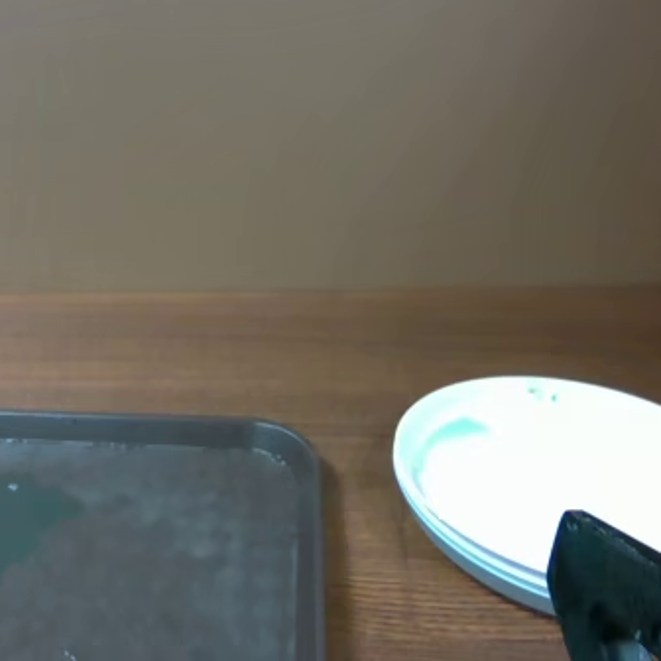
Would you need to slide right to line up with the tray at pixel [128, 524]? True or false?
False.

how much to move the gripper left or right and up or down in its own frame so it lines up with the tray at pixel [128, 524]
Go 0.06 m to the left and 0.18 m down.

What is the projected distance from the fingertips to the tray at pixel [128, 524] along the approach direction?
Close to 0.20 m.

